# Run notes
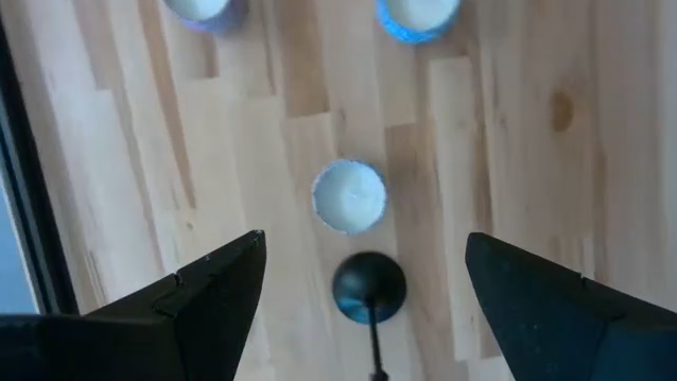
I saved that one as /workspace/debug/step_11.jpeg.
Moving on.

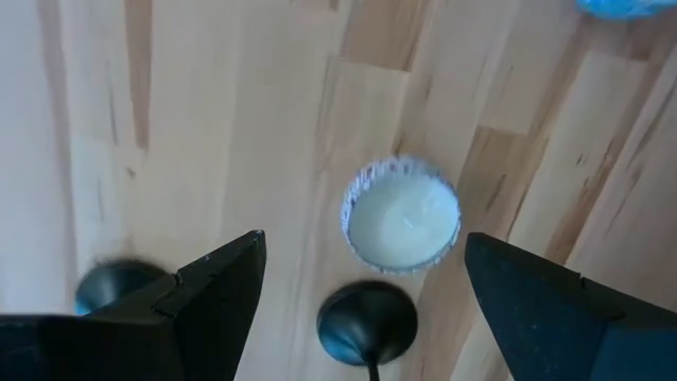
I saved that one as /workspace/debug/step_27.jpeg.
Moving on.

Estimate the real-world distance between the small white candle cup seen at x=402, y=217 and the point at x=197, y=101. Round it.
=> Around 0.13 m.
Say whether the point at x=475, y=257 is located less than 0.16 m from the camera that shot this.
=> Yep.
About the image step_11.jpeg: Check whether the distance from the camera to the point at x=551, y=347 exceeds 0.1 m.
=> Nope.
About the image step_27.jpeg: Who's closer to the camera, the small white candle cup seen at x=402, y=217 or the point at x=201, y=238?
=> The small white candle cup seen at x=402, y=217.
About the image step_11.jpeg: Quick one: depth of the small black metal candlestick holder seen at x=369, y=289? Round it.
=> Around 0.30 m.
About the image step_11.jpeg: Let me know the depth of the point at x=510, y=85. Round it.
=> Around 0.29 m.
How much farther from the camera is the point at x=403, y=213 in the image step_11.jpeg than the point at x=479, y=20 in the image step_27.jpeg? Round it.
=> 0.14 m.
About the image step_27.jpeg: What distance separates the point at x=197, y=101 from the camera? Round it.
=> Around 0.19 m.
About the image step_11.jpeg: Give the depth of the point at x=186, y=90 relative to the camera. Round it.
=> Around 0.31 m.
